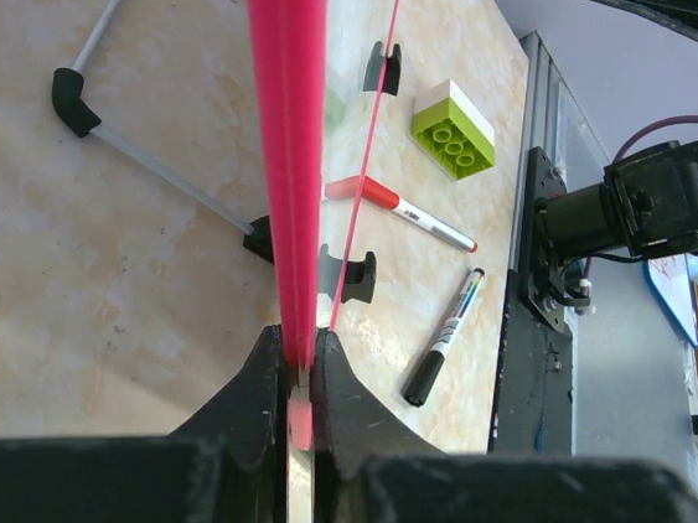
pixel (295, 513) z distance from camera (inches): 9
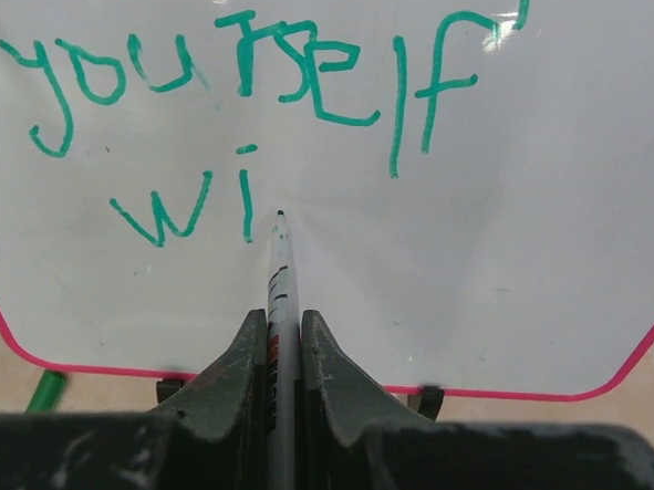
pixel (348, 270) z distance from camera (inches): 9
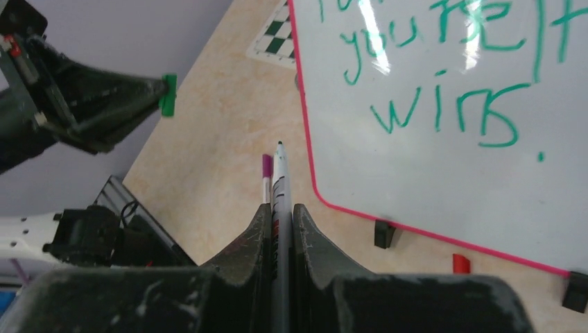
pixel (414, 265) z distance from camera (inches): 12
